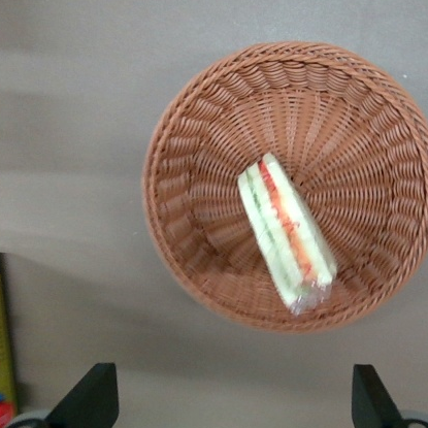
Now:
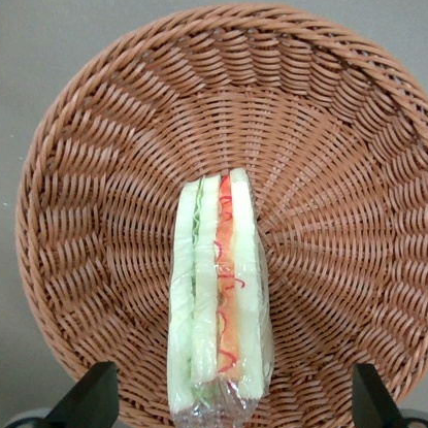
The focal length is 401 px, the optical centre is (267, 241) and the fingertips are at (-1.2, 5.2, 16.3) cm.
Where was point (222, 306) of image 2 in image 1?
[291, 241]
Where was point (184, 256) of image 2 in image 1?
[258, 221]
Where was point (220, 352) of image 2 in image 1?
[300, 266]
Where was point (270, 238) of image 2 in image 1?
[304, 187]
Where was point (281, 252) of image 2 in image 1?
[314, 192]
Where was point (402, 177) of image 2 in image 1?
[393, 143]
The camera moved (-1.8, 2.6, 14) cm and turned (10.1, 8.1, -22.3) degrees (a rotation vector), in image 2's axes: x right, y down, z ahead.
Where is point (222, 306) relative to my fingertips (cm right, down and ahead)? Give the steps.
Match in image 1: (291, 241)
Lens distortion: small
With the camera's turn undone = (291, 241) rotated by (-10.1, -8.1, 22.3) degrees = (220, 309)
Parallax in y = 309 − 306 = 3 px, too small to triangulate
Depth by eye ≈ 21.2 cm
Right of the camera = (x − centre x) × depth / focal length = (222 − 267) × 21.2 / 401 = -2.4 cm
Down from the camera = (y − centre y) × depth / focal length = (306 − 241) × 21.2 / 401 = 3.4 cm
Offset = (right, down, depth) − fingertips = (-2.4, 3.4, 21.2) − (-1.2, 5.2, 16.3) = (-1.2, -1.8, 4.9) cm
Would closing now pinch that exact spot? no
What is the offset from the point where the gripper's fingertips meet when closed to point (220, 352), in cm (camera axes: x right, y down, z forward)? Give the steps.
Match in image 1: (300, 266)
Lens distortion: small
With the camera's turn undone = (300, 266) rotated by (-10.1, -8.1, 22.3) degrees = (218, 337)
Parallax in y = 337 − 352 = -15 px
Pixels from centre = 337 − 241 = 96 px
Depth = (focal length × move down − pixels from centre × move ahead) / parallax = (401 × 2.6 − 96 × 14) / (-15) = (1042.6 − 1344) / (-15) = -301.4 / (-15) = 20.1 cm
Right of the camera = (x − centre x) × depth / focal length = (220 − 267) × 20.1 / 401 = -2.4 cm
Down from the camera = (y − centre y) × depth / focal length = (352 − 241) × 20.1 / 401 = 5.6 cm
Offset = (right, down, depth) − fingertips = (-2.4, 5.6, 20.1) − (-1.2, 5.2, 16.3) = (-1.2, 0.4, 3.8) cm
Would closing now pinch that exact spot? no
